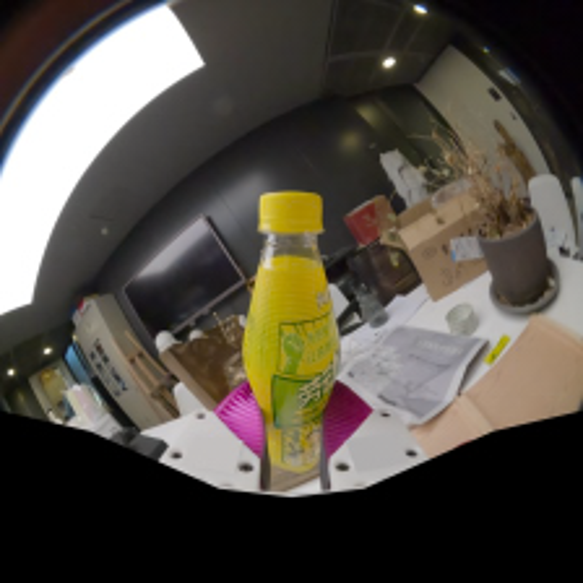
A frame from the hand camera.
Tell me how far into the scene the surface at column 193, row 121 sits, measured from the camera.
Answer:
The surface at column 193, row 121 sits about 4.8 feet away.
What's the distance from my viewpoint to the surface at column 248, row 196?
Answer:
7.5 feet or so.
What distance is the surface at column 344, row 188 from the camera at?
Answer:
Somewhere near 7.4 feet.
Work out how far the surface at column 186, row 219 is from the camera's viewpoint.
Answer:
Roughly 7.7 feet.
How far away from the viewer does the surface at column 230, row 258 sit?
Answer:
It's roughly 7.5 feet from the lens.
